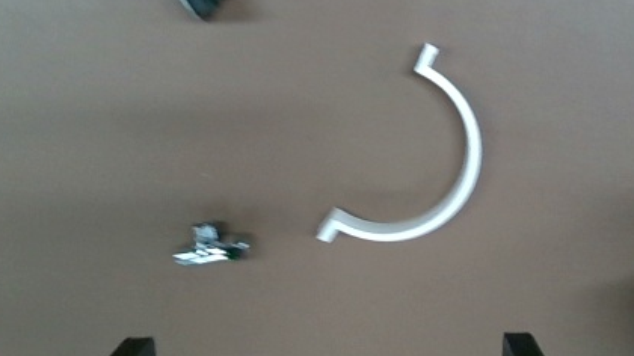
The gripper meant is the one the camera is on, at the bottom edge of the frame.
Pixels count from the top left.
how much further does the gripper need to advance to be level with the white curved clip
(in meters) Return JSON. Answer: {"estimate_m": 0.348}
